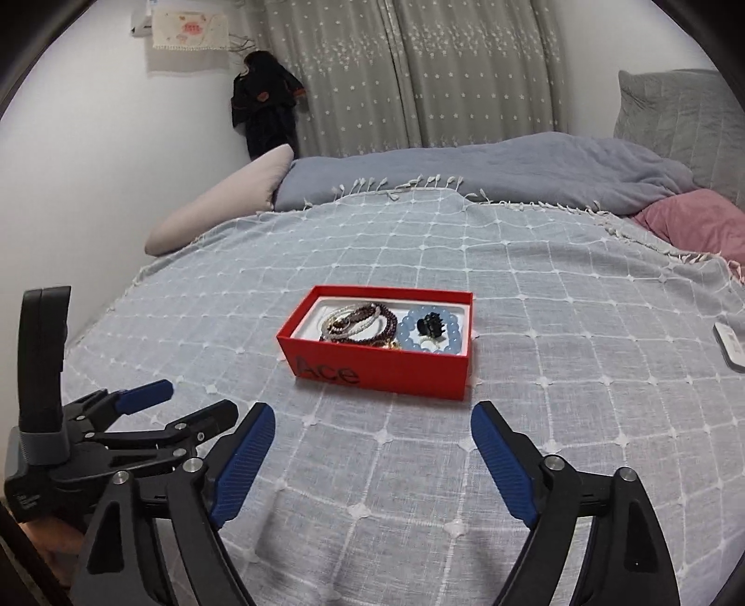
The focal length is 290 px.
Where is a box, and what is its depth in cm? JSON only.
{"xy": [385, 366], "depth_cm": 24.3}
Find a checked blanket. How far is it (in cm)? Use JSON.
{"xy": [558, 326], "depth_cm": 28.7}
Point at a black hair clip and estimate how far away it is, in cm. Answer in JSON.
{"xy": [429, 324], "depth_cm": 26.1}
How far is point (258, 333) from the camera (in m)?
0.37
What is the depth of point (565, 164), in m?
0.75
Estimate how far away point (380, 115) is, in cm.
178.4
